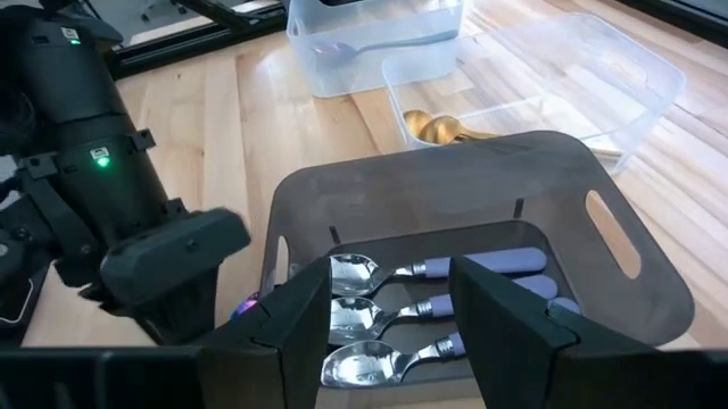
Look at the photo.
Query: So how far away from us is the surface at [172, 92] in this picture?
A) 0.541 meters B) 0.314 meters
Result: A
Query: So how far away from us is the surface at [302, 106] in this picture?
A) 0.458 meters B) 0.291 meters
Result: A
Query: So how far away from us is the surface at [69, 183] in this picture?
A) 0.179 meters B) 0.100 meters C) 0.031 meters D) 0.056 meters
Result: A
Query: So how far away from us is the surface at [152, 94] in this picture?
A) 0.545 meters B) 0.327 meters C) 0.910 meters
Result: A
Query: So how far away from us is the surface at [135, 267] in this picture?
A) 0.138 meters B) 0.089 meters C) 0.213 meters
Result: A
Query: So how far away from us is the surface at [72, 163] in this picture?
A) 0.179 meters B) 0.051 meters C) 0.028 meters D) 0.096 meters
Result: A
